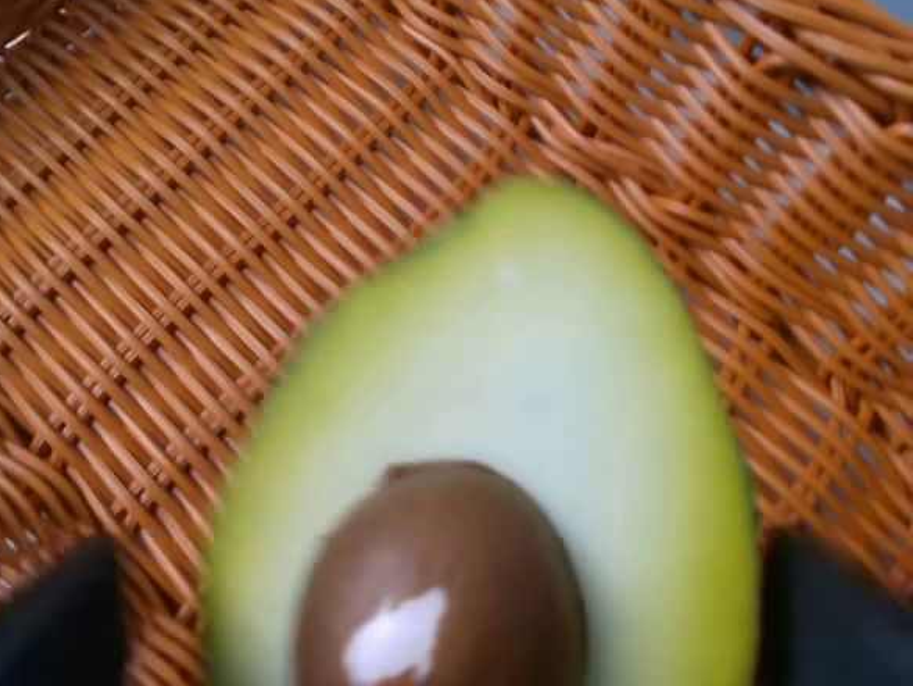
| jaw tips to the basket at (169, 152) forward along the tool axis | 13.3 cm. |
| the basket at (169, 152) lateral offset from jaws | 6.4 cm left. |
